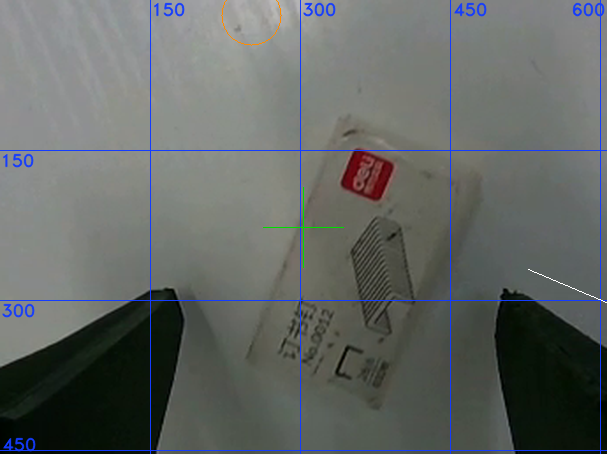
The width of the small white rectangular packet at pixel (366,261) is 2.9 cm.
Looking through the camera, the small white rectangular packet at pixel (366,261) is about 13.8 cm away.
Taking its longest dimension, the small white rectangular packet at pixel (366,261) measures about 5.3 cm.
